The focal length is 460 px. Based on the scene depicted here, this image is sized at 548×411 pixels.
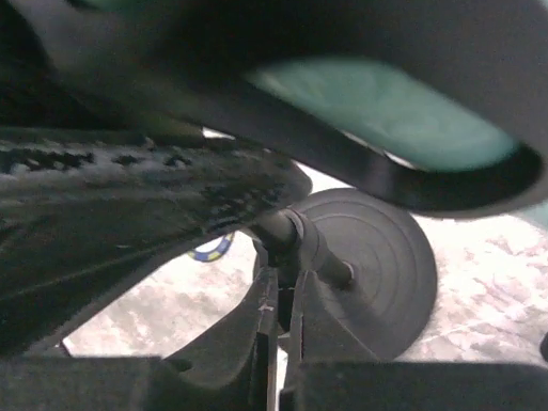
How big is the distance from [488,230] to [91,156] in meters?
0.266

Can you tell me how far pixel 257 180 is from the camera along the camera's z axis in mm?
65

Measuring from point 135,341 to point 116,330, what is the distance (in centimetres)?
1.7

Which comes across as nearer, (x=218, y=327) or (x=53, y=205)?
(x=53, y=205)

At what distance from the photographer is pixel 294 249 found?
0.159 metres

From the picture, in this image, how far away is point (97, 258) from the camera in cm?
7.7

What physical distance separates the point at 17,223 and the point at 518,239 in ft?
0.897

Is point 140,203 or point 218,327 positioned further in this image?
point 218,327

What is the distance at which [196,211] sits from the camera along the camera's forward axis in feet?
0.224

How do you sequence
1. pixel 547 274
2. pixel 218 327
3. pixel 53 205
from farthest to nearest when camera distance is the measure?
pixel 547 274
pixel 218 327
pixel 53 205

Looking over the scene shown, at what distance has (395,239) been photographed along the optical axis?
0.288 metres

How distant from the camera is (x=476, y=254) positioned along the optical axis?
272 mm

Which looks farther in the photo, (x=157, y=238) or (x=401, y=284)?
(x=401, y=284)

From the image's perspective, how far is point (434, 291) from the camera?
27.2 cm

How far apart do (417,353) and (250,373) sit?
0.227m

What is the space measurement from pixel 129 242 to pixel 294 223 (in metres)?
0.088

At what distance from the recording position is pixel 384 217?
0.967 ft

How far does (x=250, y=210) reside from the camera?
0.234ft

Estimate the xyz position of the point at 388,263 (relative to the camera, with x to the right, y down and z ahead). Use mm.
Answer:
(72, 36, 286)

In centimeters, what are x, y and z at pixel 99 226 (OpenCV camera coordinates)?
(-2.5, 0.3, 6.7)

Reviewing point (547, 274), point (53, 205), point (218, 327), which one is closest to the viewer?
point (53, 205)

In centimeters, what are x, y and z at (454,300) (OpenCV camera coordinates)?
(10.9, 5.7, 26.9)

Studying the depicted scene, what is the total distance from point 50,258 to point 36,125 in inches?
0.95
